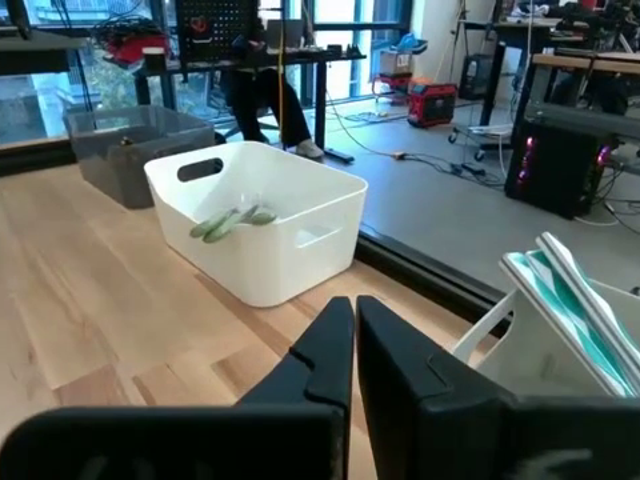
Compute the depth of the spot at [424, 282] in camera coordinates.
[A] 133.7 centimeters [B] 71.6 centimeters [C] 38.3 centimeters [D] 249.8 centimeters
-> C
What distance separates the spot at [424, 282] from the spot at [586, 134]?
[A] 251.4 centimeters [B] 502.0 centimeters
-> A
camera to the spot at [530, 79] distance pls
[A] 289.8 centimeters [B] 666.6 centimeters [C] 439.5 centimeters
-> A
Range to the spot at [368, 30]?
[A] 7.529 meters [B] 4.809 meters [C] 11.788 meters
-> B
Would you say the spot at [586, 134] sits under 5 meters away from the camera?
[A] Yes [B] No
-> A
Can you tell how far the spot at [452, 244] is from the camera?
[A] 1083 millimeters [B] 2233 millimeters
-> B
